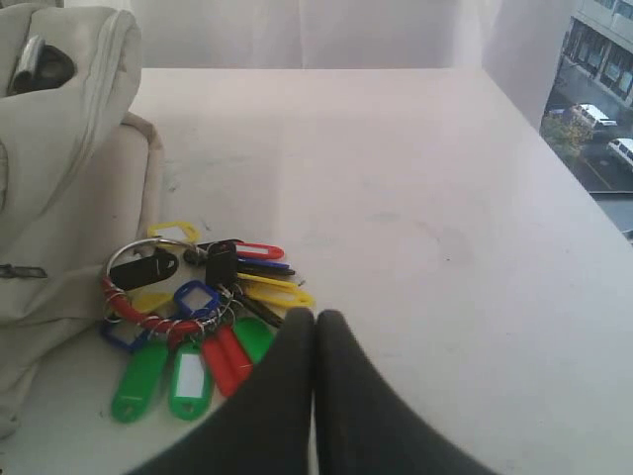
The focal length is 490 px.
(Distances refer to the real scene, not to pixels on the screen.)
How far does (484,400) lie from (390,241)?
0.144 meters

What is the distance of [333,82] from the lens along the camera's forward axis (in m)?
0.652

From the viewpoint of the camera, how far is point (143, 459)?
0.832ft

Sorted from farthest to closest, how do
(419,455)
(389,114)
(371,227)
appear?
(389,114), (371,227), (419,455)

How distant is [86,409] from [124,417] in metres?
0.025

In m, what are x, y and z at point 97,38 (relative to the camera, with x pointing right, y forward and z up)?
(-0.142, 0.321, 0.116)

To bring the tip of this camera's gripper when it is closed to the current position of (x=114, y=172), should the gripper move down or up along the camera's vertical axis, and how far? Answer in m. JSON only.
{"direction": "up", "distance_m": 0.069}

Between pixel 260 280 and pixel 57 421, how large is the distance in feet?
0.470

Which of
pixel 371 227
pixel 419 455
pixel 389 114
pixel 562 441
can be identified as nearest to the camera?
pixel 419 455

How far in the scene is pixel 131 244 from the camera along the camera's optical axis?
34.4 centimetres

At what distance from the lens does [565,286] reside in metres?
0.348

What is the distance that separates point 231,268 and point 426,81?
43.3 cm

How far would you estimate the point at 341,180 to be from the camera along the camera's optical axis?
461 millimetres

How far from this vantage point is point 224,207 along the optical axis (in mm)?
426

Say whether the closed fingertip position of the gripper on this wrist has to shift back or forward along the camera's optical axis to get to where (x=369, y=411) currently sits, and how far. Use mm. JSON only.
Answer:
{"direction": "back", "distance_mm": 45}

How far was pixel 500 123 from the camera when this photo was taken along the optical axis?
55.6 cm

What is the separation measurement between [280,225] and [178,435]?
7.35 inches

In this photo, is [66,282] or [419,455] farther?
[66,282]

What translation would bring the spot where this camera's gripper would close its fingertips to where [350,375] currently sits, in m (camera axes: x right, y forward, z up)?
(0.007, -0.035, 0.004)

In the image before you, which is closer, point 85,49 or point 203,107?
point 85,49

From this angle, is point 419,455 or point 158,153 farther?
point 158,153

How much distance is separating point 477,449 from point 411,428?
218 mm

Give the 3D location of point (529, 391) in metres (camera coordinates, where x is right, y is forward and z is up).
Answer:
(0.123, 0.282, -0.101)

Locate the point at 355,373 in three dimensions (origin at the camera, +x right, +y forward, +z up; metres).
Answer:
(0.007, 0.086, -0.028)

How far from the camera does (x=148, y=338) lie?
0.992ft

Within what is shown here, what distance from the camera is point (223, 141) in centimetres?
52.2

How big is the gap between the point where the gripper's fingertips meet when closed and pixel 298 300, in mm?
218
